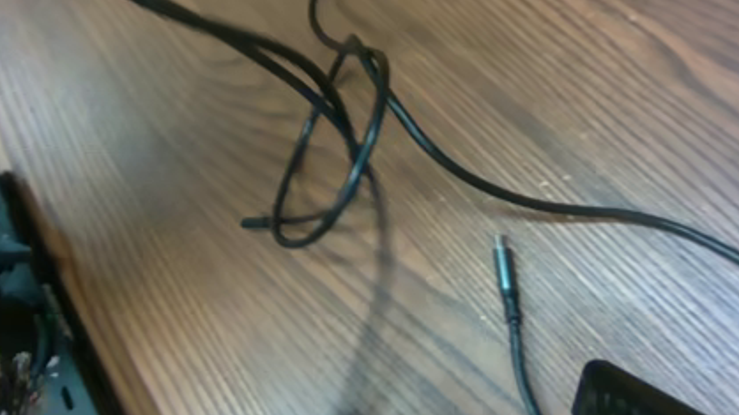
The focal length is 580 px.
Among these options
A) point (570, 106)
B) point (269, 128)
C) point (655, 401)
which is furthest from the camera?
point (269, 128)

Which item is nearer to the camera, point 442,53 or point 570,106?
point 570,106

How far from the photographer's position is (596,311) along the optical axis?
278 mm

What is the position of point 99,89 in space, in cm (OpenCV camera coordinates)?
(-20.9, -9.2, 42.2)

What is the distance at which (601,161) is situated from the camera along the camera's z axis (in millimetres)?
290

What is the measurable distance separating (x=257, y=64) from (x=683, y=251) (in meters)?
0.26

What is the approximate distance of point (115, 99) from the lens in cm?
41.2

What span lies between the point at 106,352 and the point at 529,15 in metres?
0.33

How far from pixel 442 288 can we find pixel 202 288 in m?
0.15

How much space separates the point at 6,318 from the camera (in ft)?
1.07

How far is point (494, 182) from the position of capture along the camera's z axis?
305mm

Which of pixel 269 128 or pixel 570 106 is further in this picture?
pixel 269 128

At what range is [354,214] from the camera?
32.8cm

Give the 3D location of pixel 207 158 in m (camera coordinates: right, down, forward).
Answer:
(-0.108, -0.033, 0.371)

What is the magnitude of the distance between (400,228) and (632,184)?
0.11 m

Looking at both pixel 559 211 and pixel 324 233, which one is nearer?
pixel 559 211

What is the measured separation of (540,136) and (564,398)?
0.412ft

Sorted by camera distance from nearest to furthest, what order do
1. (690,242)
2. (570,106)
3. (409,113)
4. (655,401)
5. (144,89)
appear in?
(655,401), (690,242), (570,106), (409,113), (144,89)

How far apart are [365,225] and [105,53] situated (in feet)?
0.87

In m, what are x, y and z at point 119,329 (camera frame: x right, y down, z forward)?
(-0.165, 0.081, 0.366)

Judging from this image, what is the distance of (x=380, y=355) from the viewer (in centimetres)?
30.6

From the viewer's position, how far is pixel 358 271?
320 mm

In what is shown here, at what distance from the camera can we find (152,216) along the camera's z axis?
14.83 inches
